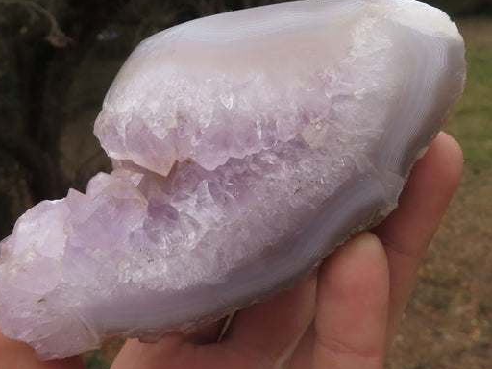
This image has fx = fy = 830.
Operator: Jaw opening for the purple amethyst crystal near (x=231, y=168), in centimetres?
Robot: Approx. 6.3 cm
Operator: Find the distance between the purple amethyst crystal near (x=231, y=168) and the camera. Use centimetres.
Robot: Approx. 18.6 cm
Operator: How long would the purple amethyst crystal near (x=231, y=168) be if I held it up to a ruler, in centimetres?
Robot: Approx. 12.0 cm
